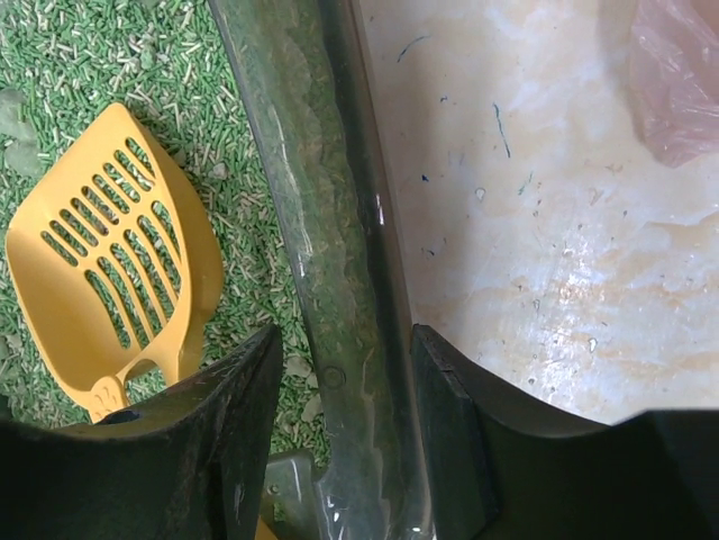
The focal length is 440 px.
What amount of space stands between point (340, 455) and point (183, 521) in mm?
81

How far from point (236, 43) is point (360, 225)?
62mm

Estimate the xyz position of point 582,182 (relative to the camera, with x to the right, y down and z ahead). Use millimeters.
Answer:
(95, -39, 186)

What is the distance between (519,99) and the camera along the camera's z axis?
187 mm

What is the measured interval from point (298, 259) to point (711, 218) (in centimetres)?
16.8

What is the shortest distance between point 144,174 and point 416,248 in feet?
0.422

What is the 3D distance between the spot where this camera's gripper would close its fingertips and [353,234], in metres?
0.037

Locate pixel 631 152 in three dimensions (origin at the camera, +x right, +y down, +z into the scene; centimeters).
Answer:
(11.2, -5.0, 18.0)

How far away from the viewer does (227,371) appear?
0.327 ft

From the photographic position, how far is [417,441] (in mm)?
143

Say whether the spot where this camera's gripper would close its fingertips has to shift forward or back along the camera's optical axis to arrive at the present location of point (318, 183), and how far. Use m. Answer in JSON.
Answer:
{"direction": "back", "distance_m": 0.021}

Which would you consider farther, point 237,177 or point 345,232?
point 237,177

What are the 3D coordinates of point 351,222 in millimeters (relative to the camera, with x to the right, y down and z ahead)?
(-2, -15, 130)

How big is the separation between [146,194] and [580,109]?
19.3 centimetres

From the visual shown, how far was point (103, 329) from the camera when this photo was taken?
0.217 meters

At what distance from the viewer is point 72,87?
20.3cm

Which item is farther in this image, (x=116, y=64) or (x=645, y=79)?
(x=116, y=64)

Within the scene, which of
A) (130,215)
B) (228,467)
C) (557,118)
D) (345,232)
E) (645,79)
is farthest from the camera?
(130,215)

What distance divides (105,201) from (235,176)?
6.6 centimetres

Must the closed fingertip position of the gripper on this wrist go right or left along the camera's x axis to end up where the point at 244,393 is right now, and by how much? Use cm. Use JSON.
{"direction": "left", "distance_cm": 2.1}

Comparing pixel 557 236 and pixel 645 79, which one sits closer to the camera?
pixel 645 79

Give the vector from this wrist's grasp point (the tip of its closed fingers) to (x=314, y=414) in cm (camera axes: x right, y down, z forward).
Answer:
(-1.9, 5.0, 7.1)

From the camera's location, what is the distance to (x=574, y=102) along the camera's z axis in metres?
0.182

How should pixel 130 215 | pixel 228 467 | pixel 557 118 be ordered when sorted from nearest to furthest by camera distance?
pixel 228 467 < pixel 557 118 < pixel 130 215

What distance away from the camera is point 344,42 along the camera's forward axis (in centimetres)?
12.7

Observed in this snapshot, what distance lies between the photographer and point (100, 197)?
20.5 centimetres

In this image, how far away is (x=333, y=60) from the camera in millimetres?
124
